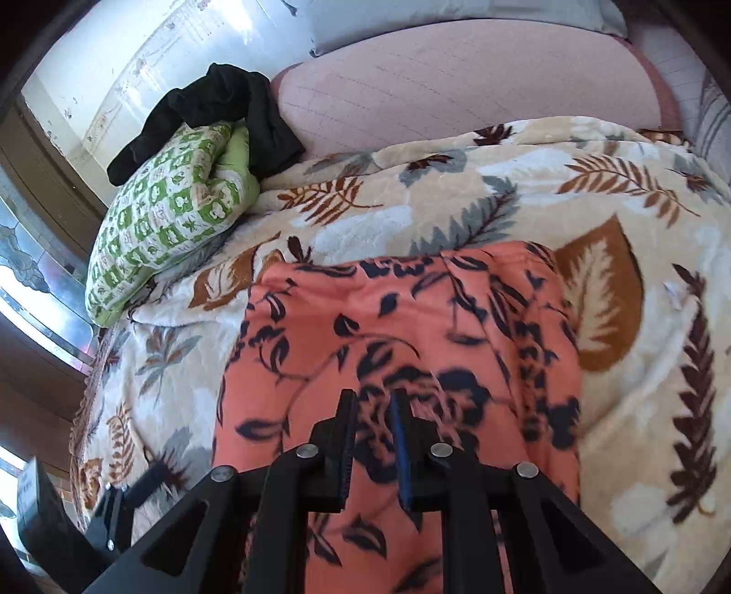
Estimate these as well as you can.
For the log: distance between the orange garment at (365,320) and the point at (197,316)?
[A] 12.0 centimeters
[B] 53.0 centimeters
[C] 5.7 centimeters
[D] 25.2 centimeters

[D]

For the log: distance between the point at (599,358) and the point at (186,477)?
[A] 37.4 centimeters
[B] 22.4 centimeters
[C] 8.0 centimeters
[D] 13.4 centimeters

[A]

For the log: distance between the point at (443,202) and the point at (416,302)?
[A] 14.5 centimeters
[B] 26.3 centimeters

[A]

For the log: distance between the point at (431,137) and the point at (557,299)?
[A] 29.8 centimeters
[B] 44.3 centimeters

[A]

Farther one, the orange garment at (365,320) or the point at (557,299)?
[A] the orange garment at (365,320)
[B] the point at (557,299)

[A]

Is it the case that the point at (416,302) lies farther from the camera than the point at (186,477)?
[A] Yes
[B] No

[B]

